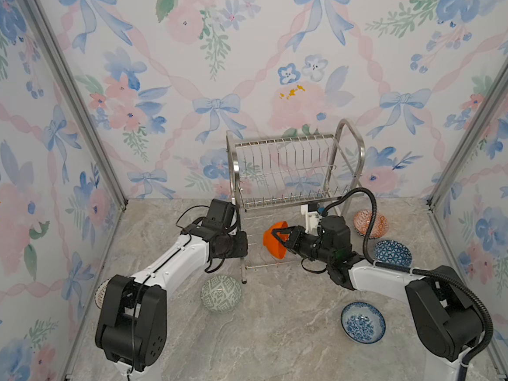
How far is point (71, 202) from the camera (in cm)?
94.7
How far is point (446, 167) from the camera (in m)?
1.131
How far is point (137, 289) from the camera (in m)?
0.519
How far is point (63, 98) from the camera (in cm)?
90.4
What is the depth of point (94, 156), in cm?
106.1
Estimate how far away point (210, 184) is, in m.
1.204
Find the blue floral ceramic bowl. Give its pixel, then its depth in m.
(362, 322), 0.915 m
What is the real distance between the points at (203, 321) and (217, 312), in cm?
4.7
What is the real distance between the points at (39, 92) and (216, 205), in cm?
53.3
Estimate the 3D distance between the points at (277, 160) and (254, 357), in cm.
65.3
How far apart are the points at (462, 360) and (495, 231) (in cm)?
56.3
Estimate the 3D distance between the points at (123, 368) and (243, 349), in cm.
40.3
